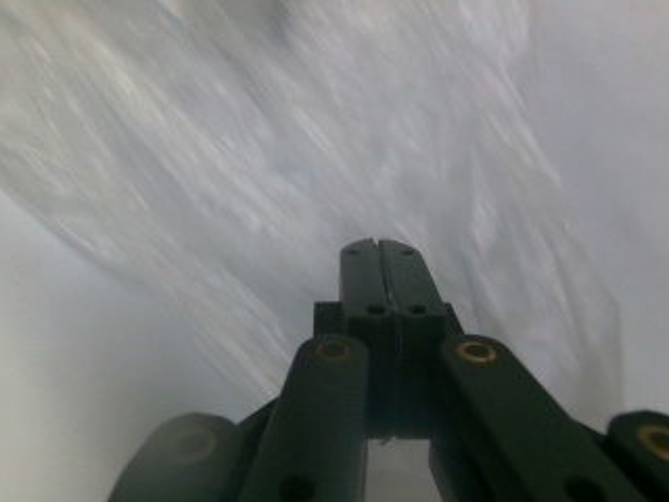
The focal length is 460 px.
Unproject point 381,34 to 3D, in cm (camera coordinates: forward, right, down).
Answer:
(13.3, 1.4, -6.4)

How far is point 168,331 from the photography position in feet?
0.369

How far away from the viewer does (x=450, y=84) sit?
0.131 m

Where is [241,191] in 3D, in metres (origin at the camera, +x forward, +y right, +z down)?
(0.120, -0.025, -0.016)

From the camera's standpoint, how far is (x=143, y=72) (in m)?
0.120

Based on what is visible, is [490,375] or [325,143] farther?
[325,143]

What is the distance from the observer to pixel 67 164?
0.382 feet

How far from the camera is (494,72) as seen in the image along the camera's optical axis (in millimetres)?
132

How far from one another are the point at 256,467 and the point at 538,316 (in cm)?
9.4

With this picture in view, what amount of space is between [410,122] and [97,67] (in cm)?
8.6

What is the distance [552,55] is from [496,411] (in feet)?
0.447

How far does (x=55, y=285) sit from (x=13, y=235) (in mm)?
19

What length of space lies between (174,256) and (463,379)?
81 mm

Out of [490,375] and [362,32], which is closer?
[490,375]

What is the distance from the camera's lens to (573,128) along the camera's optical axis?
14.8 cm

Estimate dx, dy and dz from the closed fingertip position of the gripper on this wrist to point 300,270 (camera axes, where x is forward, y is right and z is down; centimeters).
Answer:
(0.7, -1.8, -0.1)

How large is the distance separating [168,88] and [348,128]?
0.160 ft

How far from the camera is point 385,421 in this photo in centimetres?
7.8

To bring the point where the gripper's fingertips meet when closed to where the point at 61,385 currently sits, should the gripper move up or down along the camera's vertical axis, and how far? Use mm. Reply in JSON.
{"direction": "down", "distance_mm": 30}

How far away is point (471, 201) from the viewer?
0.124m

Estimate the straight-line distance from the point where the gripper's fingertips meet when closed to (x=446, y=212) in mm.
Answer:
30

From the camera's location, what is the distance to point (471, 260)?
123 mm

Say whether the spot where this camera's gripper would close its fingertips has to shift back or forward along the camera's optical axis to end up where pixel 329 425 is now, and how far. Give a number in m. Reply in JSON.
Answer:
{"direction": "back", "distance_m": 0.057}

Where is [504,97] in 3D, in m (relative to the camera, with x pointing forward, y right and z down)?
(0.129, 0.049, -0.044)

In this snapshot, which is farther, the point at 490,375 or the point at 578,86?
the point at 578,86
